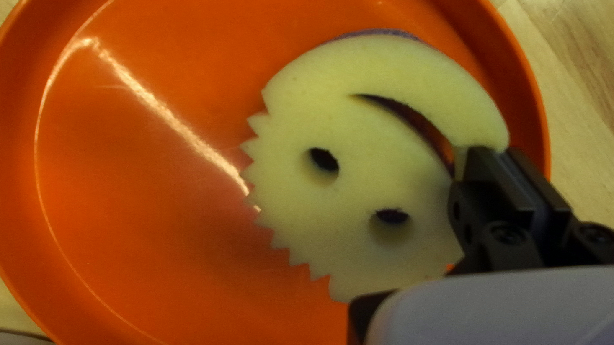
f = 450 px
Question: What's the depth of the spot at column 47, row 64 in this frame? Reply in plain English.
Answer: From the lens, the spot at column 47, row 64 is about 18.7 cm away.

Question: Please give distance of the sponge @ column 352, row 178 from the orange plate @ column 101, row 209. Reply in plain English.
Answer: A straight line from the sponge @ column 352, row 178 to the orange plate @ column 101, row 209 would be 12.8 cm long.

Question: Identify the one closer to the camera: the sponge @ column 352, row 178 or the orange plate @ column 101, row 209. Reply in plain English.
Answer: Looking at the sponge @ column 352, row 178 and the orange plate @ column 101, row 209, what sits nearer the lens is the sponge.

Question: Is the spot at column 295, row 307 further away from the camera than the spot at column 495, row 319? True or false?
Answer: True.

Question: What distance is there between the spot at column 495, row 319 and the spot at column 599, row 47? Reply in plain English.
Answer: Going straight from the spot at column 495, row 319 to the spot at column 599, row 47 covers 18.0 cm.

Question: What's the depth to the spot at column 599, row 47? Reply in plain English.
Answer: The distance between the lens and the spot at column 599, row 47 is 19.7 cm.

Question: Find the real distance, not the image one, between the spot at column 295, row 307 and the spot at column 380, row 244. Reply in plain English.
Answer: The distance of the spot at column 295, row 307 from the spot at column 380, row 244 is about 8.9 cm.

